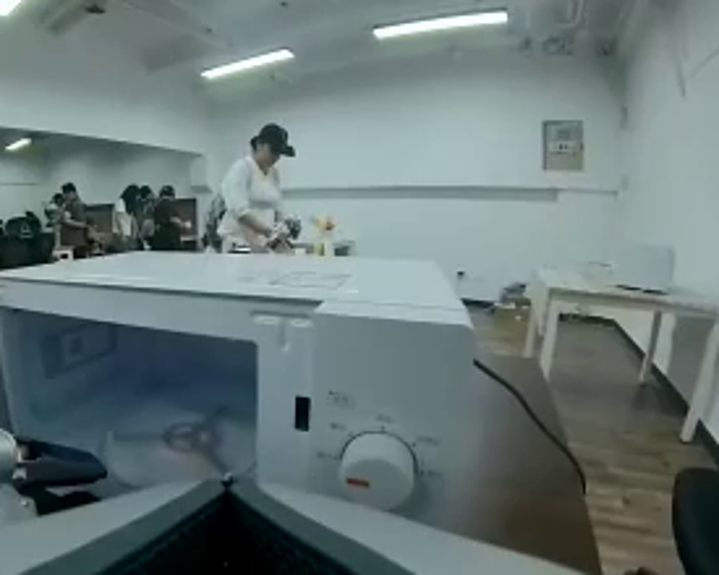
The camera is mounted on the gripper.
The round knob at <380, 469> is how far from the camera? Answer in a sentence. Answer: It's 0.19 metres away.
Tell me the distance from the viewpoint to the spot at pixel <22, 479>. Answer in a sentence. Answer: The depth is 0.19 metres.
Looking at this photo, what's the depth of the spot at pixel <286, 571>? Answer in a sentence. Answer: It's roughly 0.08 metres from the lens.
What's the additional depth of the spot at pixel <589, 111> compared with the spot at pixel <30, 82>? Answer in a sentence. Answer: That's about 1.34 metres.
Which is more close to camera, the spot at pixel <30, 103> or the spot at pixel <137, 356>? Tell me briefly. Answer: The spot at pixel <137, 356>, by the look of it.
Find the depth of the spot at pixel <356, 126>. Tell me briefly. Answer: Maybe 5.04 metres.
